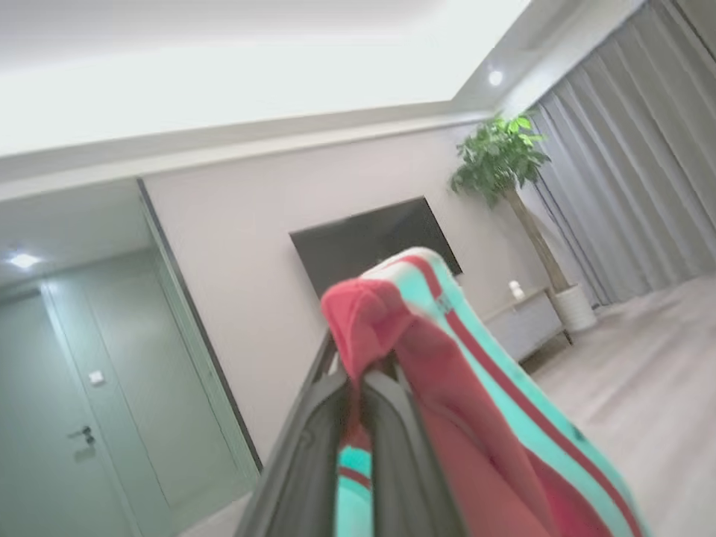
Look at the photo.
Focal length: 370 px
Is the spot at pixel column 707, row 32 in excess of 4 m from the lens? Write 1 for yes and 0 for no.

0

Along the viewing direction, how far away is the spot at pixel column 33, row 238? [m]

2.45

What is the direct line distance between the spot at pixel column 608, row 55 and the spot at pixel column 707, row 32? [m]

0.63

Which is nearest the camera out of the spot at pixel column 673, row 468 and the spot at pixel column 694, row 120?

spot at pixel column 673, row 468

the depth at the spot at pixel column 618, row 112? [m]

3.05

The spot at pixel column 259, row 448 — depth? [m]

1.96

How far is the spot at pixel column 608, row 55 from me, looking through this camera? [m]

2.99

